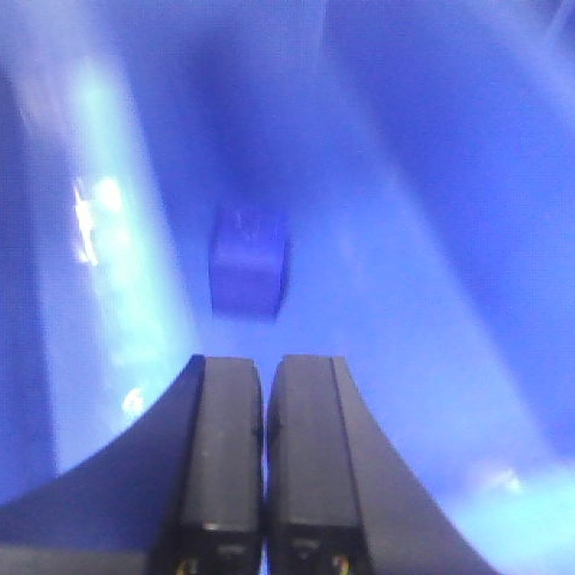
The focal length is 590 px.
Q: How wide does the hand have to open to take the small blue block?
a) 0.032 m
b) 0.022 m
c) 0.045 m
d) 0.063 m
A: c)
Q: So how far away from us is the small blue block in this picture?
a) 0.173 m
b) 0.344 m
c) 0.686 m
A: b)
